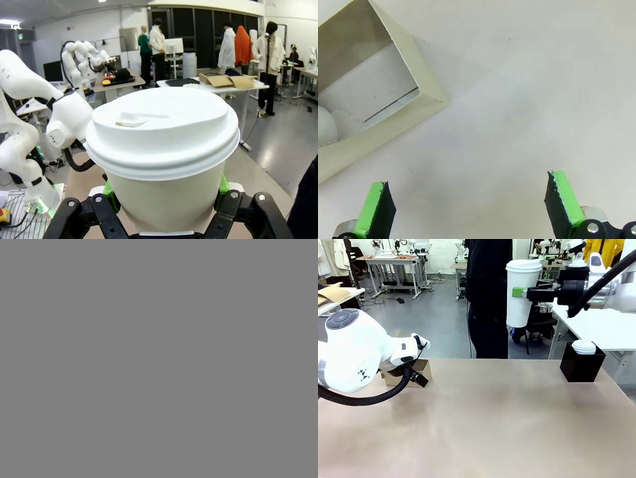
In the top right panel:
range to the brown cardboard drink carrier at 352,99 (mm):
252
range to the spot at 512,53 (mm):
240
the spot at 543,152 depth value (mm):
233
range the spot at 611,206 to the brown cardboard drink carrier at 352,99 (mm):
269
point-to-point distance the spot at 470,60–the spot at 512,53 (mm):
38
